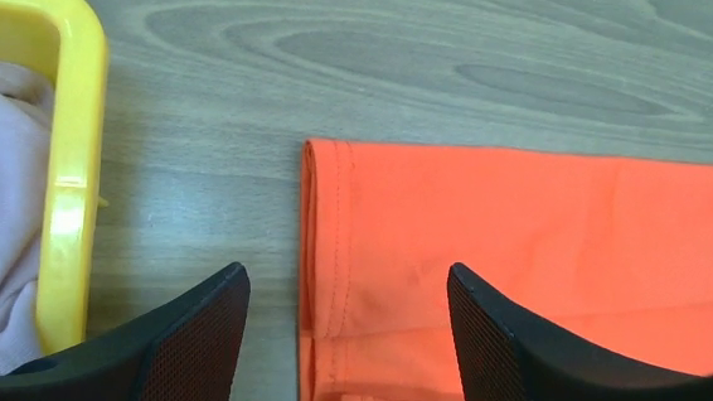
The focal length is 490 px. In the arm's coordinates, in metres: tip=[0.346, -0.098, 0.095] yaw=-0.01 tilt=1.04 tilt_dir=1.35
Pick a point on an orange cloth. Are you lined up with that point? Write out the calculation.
Orange cloth: at (638, 254)
Where the gripper would land if lowered vertically: (295, 276)
Error right in the picture ≈ 0.205 m
Error up in the picture ≈ 0.012 m
Picture right, in the arm's axes = (cos(yaw), sin(yaw)) = (cos(-0.01), sin(-0.01)) = (1.000, -0.010)
Picture up, in the arm's axes = (-sin(yaw), cos(yaw)) = (0.010, 1.000)
Move = error right · picture right + error up · picture up = 0.205 · (1.000, -0.010) + 0.012 · (0.010, 1.000) = (0.205, 0.010) m
Goal = tip + move = (0.346, -0.098) + (0.205, 0.010) = (0.551, -0.088) m
Length of the move = √(0.205² + 0.010²) = 0.205 m
Lined up (within 0.02 m)? 0.205 ≥ 0.02, so no
